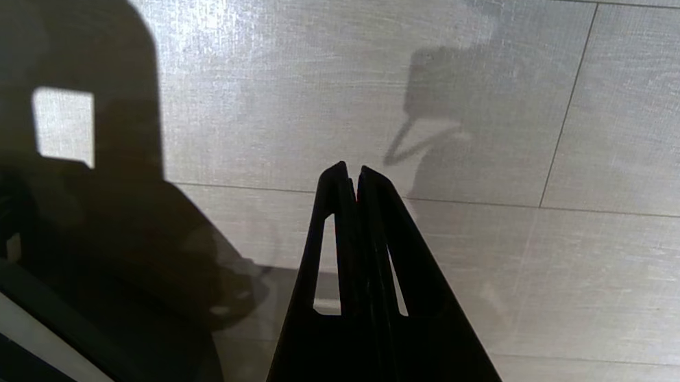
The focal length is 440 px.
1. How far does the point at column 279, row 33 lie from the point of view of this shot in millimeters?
391 mm
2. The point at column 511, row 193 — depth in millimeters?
449 mm
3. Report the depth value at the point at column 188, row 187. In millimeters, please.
447 mm
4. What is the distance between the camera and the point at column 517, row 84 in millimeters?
409 mm
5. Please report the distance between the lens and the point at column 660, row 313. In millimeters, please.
504 mm
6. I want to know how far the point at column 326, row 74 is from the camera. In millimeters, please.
405 mm
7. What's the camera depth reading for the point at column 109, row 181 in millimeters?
443 mm
